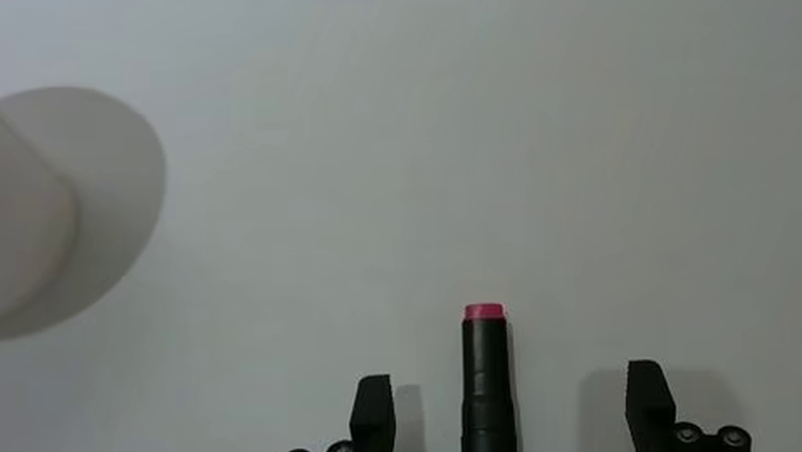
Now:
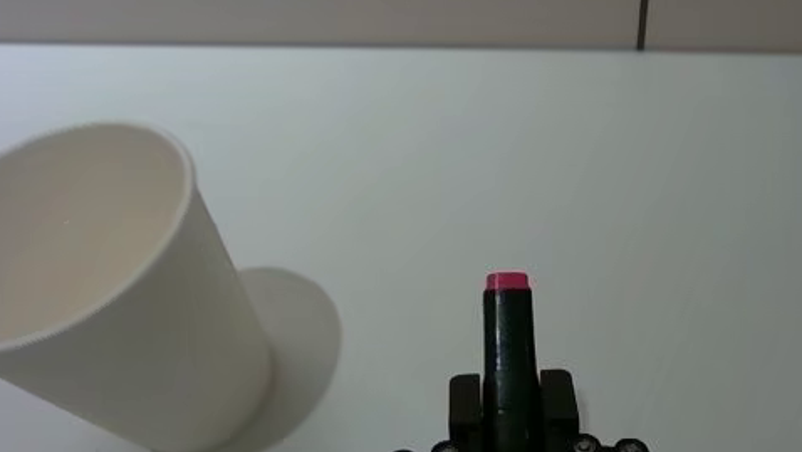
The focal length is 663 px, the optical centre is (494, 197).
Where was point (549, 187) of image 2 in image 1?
out of view
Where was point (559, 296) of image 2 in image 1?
[439, 115]
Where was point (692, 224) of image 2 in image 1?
[601, 25]
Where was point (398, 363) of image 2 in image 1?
[239, 204]
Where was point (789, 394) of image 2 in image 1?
[703, 222]
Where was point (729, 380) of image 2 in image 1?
[636, 209]
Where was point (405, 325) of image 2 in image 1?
[247, 156]
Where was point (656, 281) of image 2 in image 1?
[557, 95]
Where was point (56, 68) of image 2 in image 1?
out of view
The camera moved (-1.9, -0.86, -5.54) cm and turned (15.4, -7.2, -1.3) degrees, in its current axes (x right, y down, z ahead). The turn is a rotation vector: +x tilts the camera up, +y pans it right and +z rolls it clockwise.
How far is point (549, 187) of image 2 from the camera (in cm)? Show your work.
In image 1: out of view, so can't triangulate
Depth ≈ 34.2 cm
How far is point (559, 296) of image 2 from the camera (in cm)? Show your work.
In image 1: (439, 115)
Lens distortion: small
Corrected for the turn = (439, 115) rotated by (-15.4, 7.2, 1.3) degrees = (523, 294)
Parallax in x = 523 − 559 = -36 px
Pixels from centre = 523 − 494 = 29 px
Depth = (focal length × move right − pixels from centre × move ahead) / parallax = (663 × (-1.9) − 29 × (-5.54)) / (-36) = (-1259.7 − (-160.66)) / (-36) = -1099.04 / (-36) = 30.5 cm
